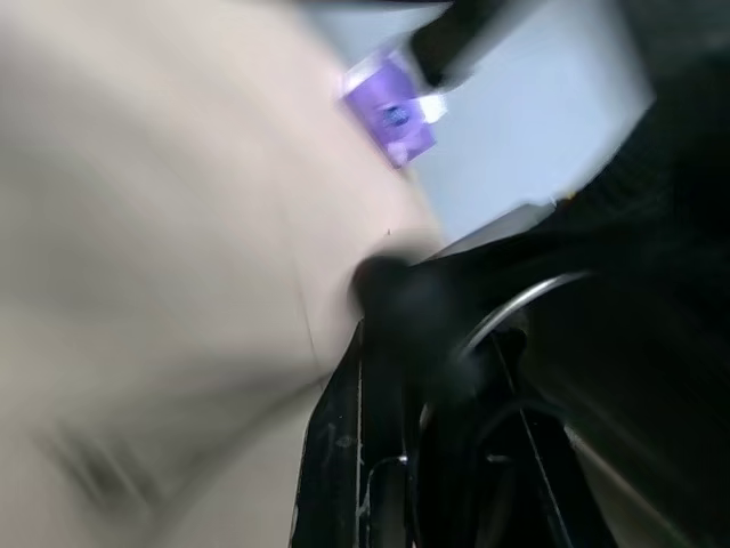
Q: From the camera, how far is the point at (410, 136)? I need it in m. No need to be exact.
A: The camera is 0.57 m from the point at (410, 136).
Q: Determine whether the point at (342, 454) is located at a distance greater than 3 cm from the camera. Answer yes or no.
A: Yes.
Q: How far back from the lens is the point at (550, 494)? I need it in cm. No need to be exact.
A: That's 6 cm.
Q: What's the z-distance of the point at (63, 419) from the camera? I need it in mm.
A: Its depth is about 110 mm.
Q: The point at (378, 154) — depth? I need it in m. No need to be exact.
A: Roughly 0.56 m.
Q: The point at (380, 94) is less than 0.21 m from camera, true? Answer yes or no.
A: No.
